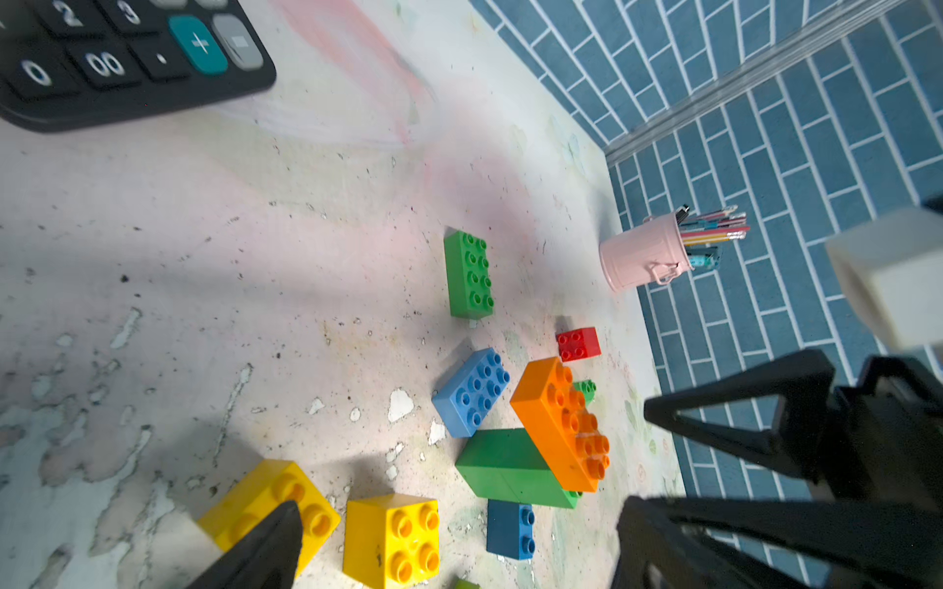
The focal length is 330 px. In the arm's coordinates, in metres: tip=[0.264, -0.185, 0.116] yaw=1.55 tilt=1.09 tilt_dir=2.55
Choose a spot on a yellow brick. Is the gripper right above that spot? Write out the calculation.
Yellow brick: pixel (391, 538)
Where the gripper would land: (305, 484)
Offset right in the picture ≈ 0.025 m
Offset up in the picture ≈ -0.020 m
Picture right, in the arm's axes = (cos(yaw), sin(yaw)) = (cos(1.55), sin(1.55)) = (0.021, 1.000)
Picture up, in the arm's axes = (-sin(yaw), cos(yaw)) = (-1.000, 0.021)
Move = offset right × picture right + offset up × picture up = 0.025 × (0.021, 1.000) + (-0.020) × (-1.000, 0.021) = (0.021, 0.025) m
Target = tip + move = (0.264, -0.185) + (0.021, 0.025) = (0.285, -0.160) m
Distance to move = √(0.021² + 0.025²) = 0.033 m
Lined up (within 0.02 m)? 0.033 ≥ 0.02, so no
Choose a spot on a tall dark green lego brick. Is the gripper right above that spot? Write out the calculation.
Tall dark green lego brick: pixel (466, 250)
Where the gripper would land: (305, 484)
Offset right in the picture ≈ 0.094 m
Offset up in the picture ≈ 0.158 m
Picture right, in the arm's axes = (cos(yaw), sin(yaw)) = (cos(1.55), sin(1.55)) = (0.021, 1.000)
Picture up, in the arm's axes = (-sin(yaw), cos(yaw)) = (-1.000, 0.021)
Move = offset right × picture right + offset up × picture up = 0.094 × (0.021, 1.000) + 0.158 × (-1.000, 0.021) = (-0.156, 0.097) m
Target = tip + move = (0.264, -0.185) + (-0.156, 0.097) = (0.108, -0.088) m
Distance to move = √((-0.156)² + 0.097²) = 0.184 m
Lined up (within 0.02 m)? 0.184 ≥ 0.02, so no
